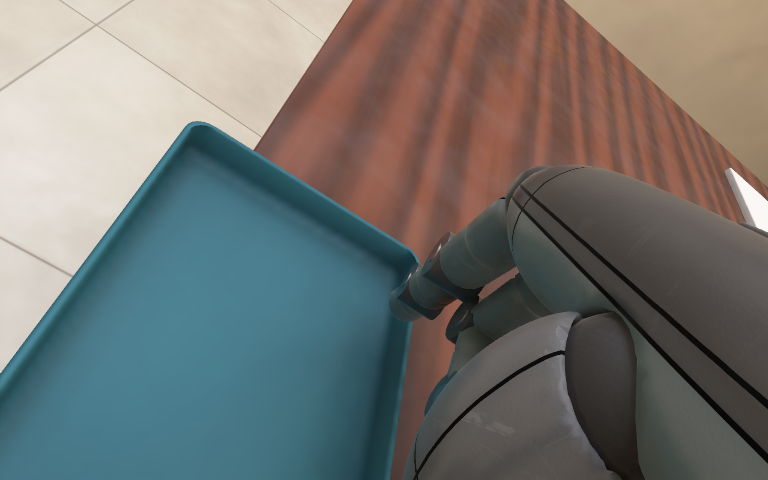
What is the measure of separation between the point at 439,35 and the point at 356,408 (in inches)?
15.22

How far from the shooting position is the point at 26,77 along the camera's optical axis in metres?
1.121

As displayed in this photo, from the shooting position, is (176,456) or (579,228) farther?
(176,456)

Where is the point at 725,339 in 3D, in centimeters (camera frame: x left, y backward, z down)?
(-4.2, -6.8, 1.2)

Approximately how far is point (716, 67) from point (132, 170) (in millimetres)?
2549

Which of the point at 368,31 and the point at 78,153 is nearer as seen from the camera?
the point at 368,31

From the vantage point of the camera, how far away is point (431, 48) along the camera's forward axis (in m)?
0.489

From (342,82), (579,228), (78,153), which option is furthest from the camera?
(78,153)

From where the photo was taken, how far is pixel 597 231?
100 millimetres

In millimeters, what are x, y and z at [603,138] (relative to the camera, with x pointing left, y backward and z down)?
(-249, -631, -115)

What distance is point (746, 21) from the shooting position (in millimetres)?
2390

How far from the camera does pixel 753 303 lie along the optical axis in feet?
0.227

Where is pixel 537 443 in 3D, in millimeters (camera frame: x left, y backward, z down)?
(-23, -83, 30)

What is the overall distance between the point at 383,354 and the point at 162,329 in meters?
0.099

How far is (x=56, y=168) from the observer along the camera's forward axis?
1.052 metres

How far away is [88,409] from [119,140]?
3.694 ft

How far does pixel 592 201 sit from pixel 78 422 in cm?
16.5

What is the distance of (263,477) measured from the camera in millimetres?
199

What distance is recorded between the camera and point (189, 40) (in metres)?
1.472

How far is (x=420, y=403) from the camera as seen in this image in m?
0.264

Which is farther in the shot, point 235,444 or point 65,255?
point 65,255

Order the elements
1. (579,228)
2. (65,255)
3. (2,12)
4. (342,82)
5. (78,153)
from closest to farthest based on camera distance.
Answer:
(579,228), (342,82), (65,255), (78,153), (2,12)

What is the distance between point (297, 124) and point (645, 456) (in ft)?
0.919
